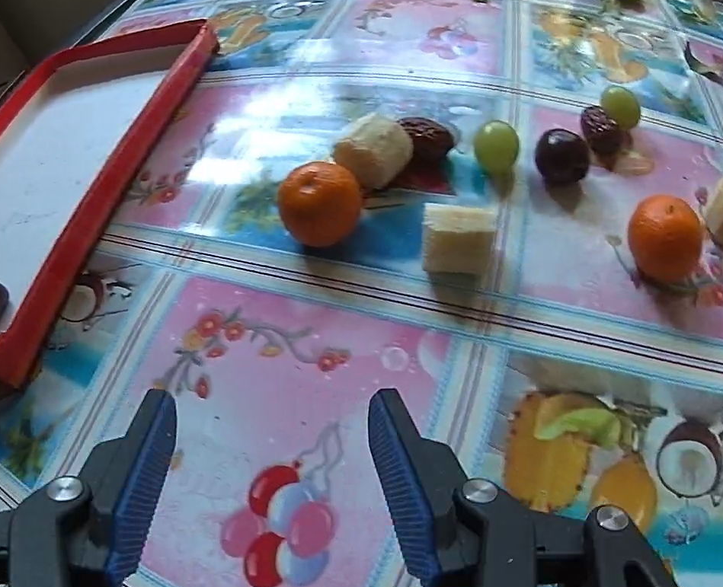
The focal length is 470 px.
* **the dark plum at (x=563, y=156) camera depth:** 19.7 centimetres
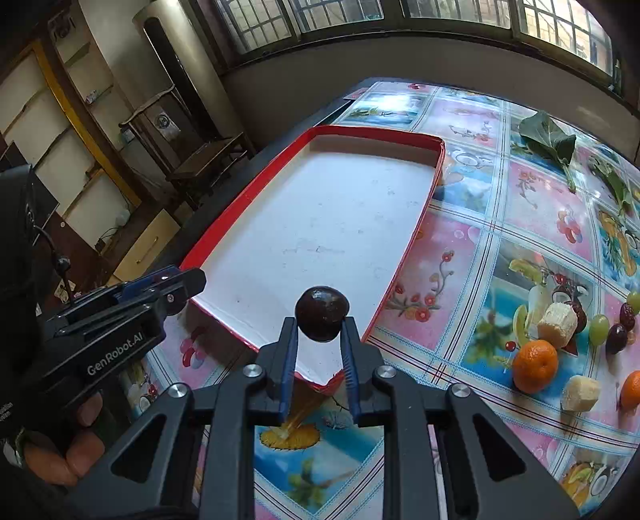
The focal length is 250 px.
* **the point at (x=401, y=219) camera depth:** 22.6 centimetres
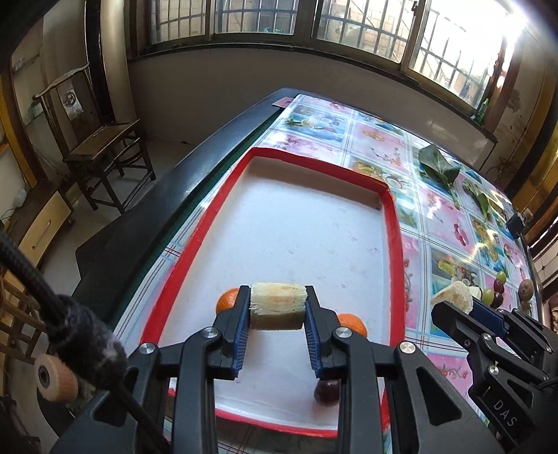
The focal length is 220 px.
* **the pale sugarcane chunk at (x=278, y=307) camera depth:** 10.2 centimetres
